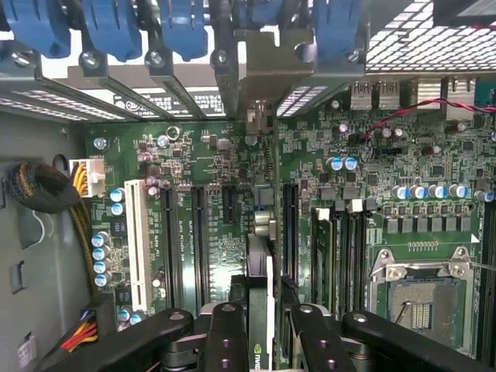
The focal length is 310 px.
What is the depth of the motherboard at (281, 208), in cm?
21.7
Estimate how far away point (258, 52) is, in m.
0.10
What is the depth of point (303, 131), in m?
0.20
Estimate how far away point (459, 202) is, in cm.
21.3
